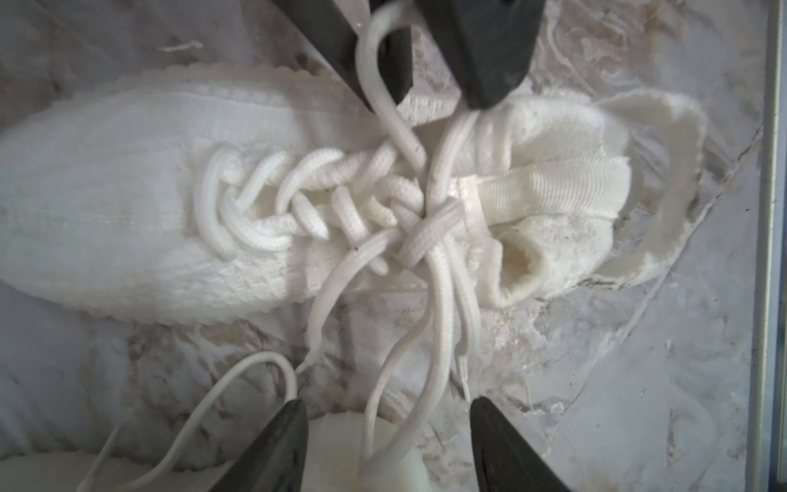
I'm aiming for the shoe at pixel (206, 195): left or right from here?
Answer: Left
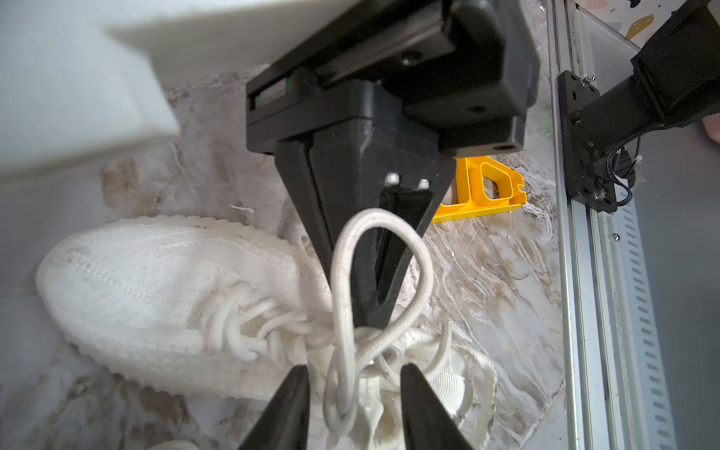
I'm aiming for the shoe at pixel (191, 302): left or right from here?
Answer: Left
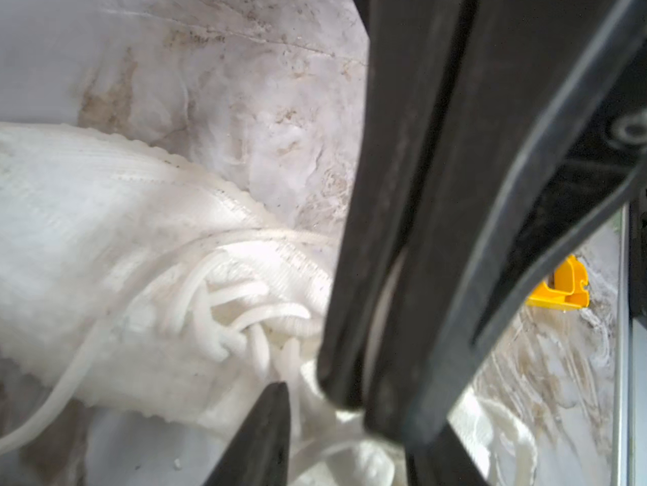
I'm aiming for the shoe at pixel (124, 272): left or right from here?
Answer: Left
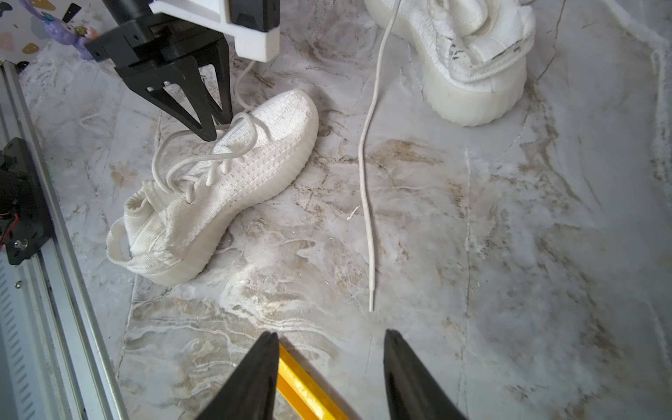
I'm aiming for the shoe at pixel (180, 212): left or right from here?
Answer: Left
